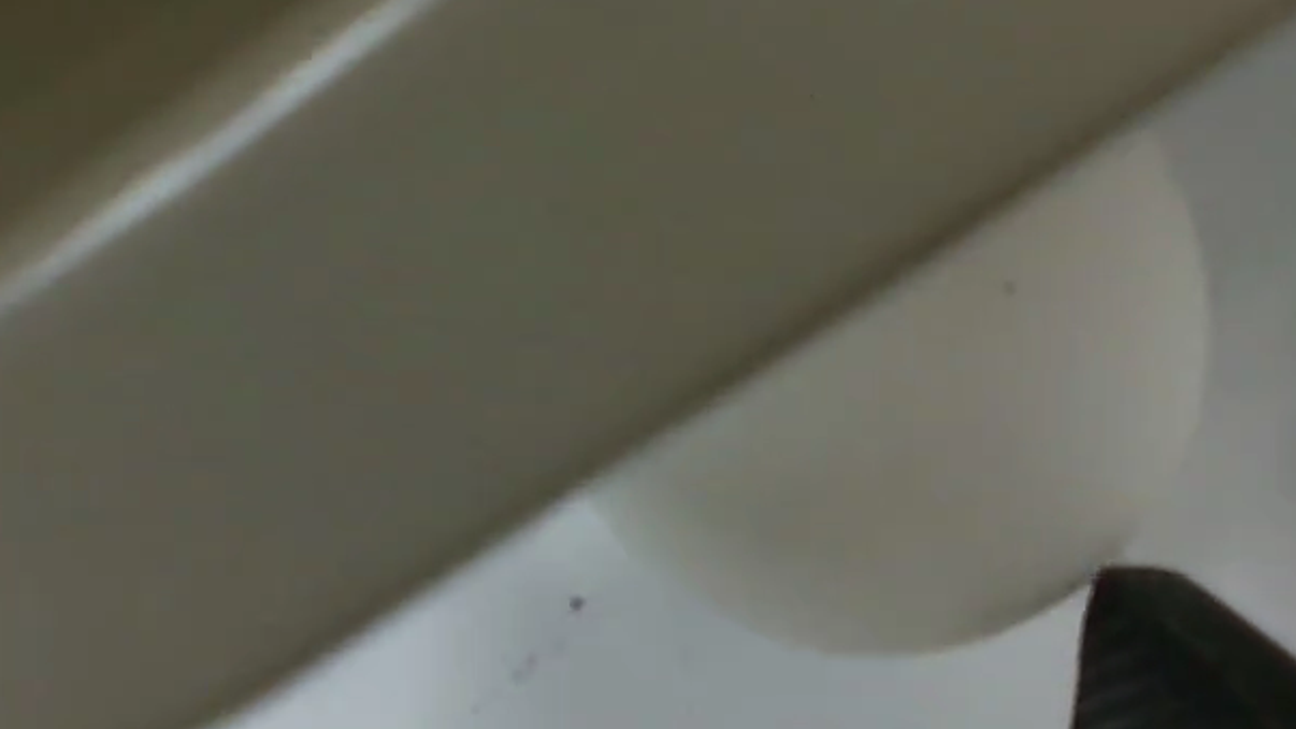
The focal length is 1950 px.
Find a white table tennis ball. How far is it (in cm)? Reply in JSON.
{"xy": [888, 499], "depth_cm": 10.9}
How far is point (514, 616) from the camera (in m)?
0.15
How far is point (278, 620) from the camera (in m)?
0.05
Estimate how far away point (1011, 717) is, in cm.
14.5
